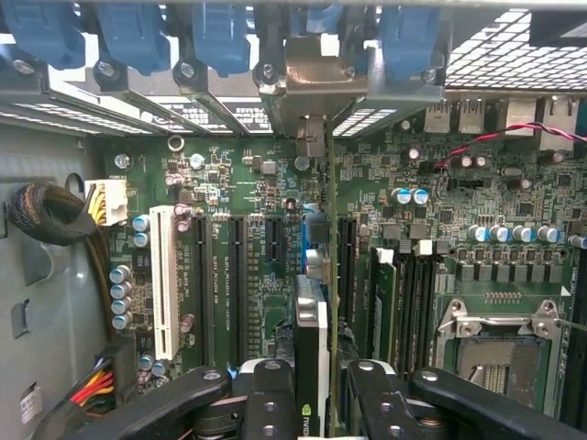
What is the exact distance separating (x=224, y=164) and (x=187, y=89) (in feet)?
0.355

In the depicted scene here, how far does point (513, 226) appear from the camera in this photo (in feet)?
0.682

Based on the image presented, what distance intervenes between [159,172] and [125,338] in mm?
99

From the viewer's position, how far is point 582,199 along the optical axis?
0.206m

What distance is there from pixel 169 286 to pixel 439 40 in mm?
171

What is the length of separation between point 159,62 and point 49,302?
5.53 inches

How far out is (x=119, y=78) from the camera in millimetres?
91

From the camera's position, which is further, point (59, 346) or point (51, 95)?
point (59, 346)

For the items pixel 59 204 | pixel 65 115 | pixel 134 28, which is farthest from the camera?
pixel 59 204

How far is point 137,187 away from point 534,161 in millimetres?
225

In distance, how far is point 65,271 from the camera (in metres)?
0.180

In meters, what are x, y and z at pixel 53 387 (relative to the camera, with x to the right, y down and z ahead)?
(-0.115, 0.078, 0.171)

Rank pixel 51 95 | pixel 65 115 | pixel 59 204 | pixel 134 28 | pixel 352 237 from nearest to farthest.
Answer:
1. pixel 134 28
2. pixel 51 95
3. pixel 65 115
4. pixel 59 204
5. pixel 352 237

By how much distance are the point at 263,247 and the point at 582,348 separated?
0.203m

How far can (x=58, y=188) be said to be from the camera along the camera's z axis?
0.533 feet

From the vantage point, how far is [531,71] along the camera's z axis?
13.5cm

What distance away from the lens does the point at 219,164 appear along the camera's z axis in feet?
0.662

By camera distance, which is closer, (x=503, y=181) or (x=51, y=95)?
(x=51, y=95)

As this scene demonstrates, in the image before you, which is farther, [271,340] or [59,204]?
[271,340]

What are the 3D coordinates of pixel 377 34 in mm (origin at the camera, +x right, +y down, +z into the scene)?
(20, -46, 86)

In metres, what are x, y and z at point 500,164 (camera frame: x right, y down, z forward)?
(0.117, -0.034, 0.202)

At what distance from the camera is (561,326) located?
21.5 cm

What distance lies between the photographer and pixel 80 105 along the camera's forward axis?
0.113m
